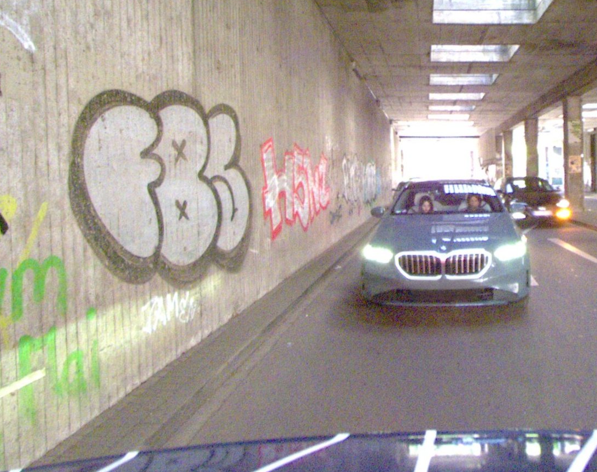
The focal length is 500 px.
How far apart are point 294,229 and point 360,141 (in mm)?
8231

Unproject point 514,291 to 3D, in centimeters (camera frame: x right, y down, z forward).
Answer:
(218, 59, 474)

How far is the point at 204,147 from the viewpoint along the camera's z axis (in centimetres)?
508

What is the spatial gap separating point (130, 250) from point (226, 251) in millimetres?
1701

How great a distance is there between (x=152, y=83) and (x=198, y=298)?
194 centimetres

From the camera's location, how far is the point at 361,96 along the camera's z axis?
16.2 m

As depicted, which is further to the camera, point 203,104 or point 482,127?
point 482,127

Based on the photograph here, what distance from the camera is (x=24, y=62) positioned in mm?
3063

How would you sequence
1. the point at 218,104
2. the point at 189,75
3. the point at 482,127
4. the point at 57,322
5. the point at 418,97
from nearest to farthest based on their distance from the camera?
the point at 57,322, the point at 189,75, the point at 218,104, the point at 418,97, the point at 482,127

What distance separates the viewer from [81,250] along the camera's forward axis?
141 inches

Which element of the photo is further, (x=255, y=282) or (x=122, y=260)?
(x=255, y=282)

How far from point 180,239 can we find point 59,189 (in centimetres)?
147

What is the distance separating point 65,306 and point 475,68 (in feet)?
43.4

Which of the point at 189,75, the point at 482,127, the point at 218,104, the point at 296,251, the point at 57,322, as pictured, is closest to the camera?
the point at 57,322

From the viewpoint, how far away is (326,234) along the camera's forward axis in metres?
10.6

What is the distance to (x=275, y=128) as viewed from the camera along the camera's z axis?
7315mm

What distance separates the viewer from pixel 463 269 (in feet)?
15.4

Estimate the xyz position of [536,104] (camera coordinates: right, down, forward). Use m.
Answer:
(10.44, -5.71, 19.74)

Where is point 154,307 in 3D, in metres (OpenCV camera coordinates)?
(-1.02, 0.52, 4.34)

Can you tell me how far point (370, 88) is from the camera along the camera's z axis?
18.3m

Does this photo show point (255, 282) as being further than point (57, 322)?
Yes

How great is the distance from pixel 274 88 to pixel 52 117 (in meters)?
4.25

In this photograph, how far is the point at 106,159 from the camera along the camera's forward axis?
3.75 meters
